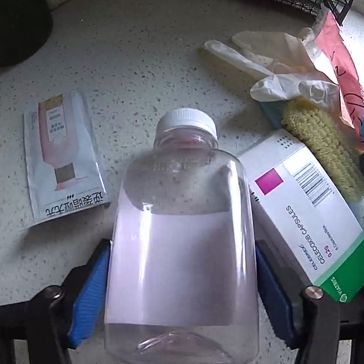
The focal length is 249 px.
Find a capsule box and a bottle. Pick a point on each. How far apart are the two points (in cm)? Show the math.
Capsule box: at (311, 221), depth ~ 13.9 cm
Bottle: at (182, 249), depth ~ 9.5 cm
Offset in the image plane ~ 8.1 cm
Depth offset = 13.9 - 9.5 = 4.4 cm
Straight-line distance = sqrt(offset in the image plane**2 + depth offset**2) = sqrt(8.1**2 + 4.4**2) = 9.2 cm
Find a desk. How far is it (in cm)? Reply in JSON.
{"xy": [137, 66], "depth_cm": 19.8}
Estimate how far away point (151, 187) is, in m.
0.109
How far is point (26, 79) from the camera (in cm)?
19.0
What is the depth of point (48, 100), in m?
0.182
